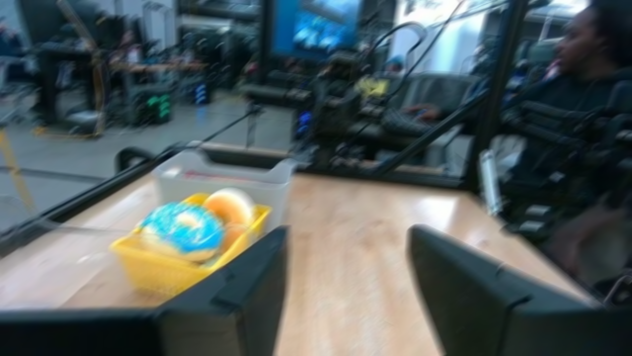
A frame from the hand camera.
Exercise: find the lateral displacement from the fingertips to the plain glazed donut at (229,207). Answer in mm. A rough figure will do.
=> 121 mm to the left
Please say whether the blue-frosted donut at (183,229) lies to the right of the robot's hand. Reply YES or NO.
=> NO
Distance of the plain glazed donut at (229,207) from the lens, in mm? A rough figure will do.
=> approx. 395 mm
